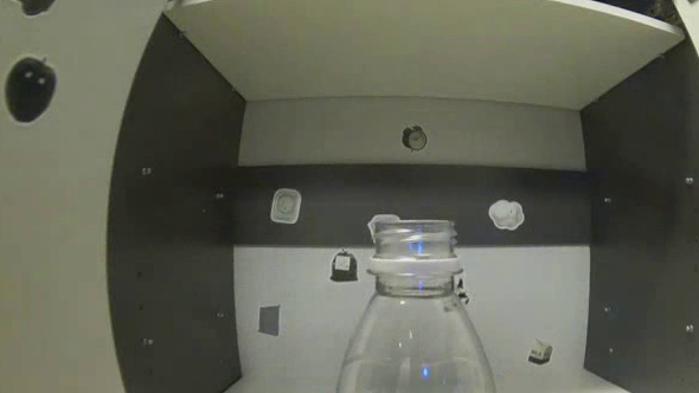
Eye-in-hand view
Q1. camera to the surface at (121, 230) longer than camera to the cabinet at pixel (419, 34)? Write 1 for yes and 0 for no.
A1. 0

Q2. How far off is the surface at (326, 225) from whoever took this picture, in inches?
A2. 19.0 in

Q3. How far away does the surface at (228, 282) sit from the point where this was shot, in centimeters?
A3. 46.0 cm

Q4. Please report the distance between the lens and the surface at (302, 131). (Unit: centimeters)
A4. 51.3 cm

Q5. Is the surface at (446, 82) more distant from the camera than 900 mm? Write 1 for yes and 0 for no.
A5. 0

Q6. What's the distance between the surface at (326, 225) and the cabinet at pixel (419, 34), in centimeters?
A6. 28.2 cm

